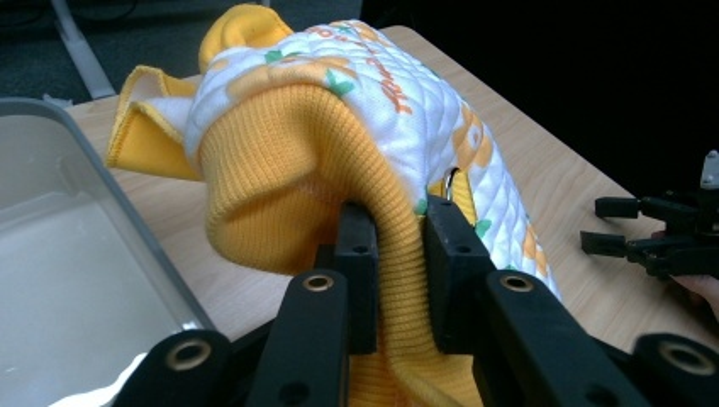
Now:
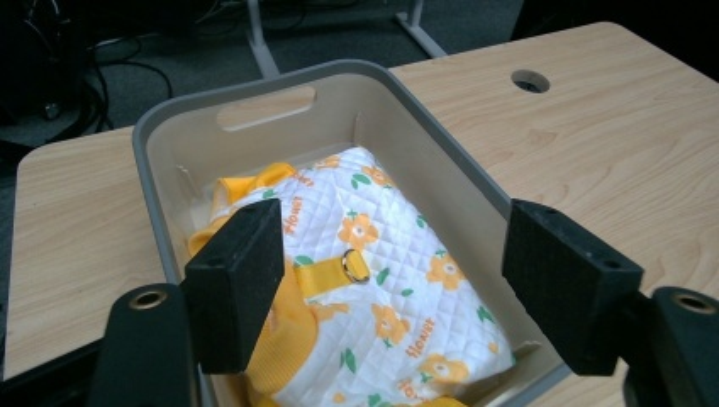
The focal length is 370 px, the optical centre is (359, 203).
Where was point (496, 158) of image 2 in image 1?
hidden
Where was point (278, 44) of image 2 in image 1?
[103, 39]
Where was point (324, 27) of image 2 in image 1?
[162, 19]
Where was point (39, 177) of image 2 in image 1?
out of view
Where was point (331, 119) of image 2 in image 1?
[13, 169]
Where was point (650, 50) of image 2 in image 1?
[435, 53]
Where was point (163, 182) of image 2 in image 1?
out of view
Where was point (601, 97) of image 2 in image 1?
hidden
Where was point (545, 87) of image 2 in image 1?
hidden
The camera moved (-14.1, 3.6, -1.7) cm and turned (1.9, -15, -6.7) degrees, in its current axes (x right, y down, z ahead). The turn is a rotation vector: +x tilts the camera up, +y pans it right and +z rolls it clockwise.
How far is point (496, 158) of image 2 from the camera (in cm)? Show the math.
Match in image 1: hidden, so can't triangulate
Depth ≈ 37.3 cm
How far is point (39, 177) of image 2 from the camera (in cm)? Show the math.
Match in image 1: out of view, so can't triangulate
Depth ≈ 31.5 cm
